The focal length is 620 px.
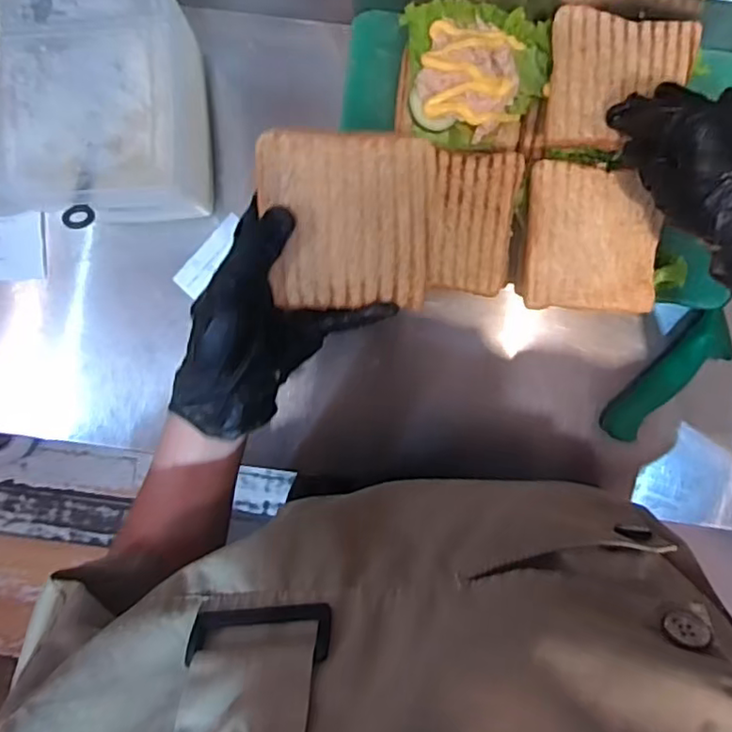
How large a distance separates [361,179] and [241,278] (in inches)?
3.67

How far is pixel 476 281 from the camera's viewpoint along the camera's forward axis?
18.32 inches

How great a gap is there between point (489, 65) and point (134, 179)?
0.878 feet

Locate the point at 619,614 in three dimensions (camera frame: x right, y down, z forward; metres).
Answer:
(0.099, 0.097, 0.243)

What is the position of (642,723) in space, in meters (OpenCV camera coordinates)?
(0.094, 0.122, 0.212)

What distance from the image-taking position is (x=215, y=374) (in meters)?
0.36

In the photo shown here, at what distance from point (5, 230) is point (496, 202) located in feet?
1.39

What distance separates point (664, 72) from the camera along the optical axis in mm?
442

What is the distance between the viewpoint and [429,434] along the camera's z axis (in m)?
0.53

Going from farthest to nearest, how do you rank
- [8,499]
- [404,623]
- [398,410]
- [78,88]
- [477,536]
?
[8,499] → [398,410] → [78,88] → [477,536] → [404,623]

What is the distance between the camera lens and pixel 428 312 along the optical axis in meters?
0.53

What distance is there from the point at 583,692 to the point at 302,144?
0.30 meters

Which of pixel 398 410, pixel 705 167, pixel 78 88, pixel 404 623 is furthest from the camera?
pixel 398 410

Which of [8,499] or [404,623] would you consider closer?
[404,623]

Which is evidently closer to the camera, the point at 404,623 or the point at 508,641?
the point at 508,641

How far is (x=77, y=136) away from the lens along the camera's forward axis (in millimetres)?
419

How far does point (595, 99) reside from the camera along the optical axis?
1.439 ft

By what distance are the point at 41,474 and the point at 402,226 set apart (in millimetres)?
1281

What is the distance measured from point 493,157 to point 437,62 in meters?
0.08

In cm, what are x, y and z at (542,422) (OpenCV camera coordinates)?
(15.1, 4.9, 53.2)

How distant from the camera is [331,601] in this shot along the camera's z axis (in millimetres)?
267

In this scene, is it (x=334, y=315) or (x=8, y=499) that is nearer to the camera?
(x=334, y=315)

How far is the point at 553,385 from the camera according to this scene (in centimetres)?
54.1
